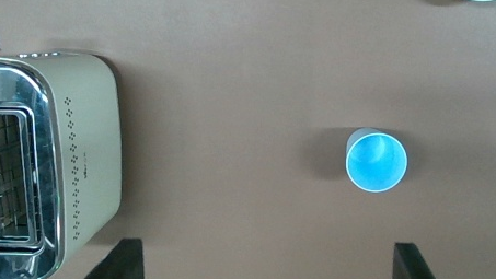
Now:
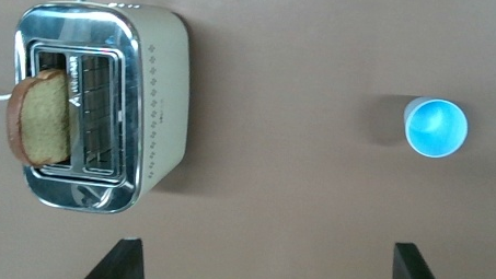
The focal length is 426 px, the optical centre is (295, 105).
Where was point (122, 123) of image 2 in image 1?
[36, 184]
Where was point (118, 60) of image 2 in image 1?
[28, 118]
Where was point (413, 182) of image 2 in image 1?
[361, 214]
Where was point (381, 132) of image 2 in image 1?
[325, 167]
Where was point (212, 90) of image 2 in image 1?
[146, 134]
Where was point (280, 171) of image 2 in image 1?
[224, 214]
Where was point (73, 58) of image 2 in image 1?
out of view
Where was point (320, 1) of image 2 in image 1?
[252, 37]
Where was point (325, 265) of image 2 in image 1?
out of view
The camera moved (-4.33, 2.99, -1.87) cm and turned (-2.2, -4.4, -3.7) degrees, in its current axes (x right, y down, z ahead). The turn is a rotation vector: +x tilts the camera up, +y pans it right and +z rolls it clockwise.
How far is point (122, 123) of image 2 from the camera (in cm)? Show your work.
Match in image 1: (36, 184)
Lens distortion: small
Without the rotation = (36, 184) rotated by (2.2, 4.4, 3.7) degrees = (76, 149)
Parallax in x = 76 - 122 = -46 px
Pixels from centre = 76 - 295 = -219 px
Depth = (focal length · move right - pixels from centre · move ahead) / parallax = (426 · (-4.33) - (-219) · (-1.87)) / (-46) = (-1844.58 - 409.53) / (-46) = -2254.11 / (-46) = 49.0 cm
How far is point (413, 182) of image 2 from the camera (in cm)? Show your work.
Match in image 1: (361, 214)
Lens distortion: small
Without the rotation = (361, 214) rotated by (2.2, 4.4, 3.7) degrees = (387, 203)
Parallax in x = 387 - 413 = -26 px
Pixels from centre = 387 - 295 = 92 px
Depth = (focal length · move right - pixels from centre · move ahead) / parallax = (426 · (-4.33) - 92 · (-1.87)) / (-26) = (-1844.58 - (-172.04)) / (-26) = -1672.54 / (-26) = 64.3 cm
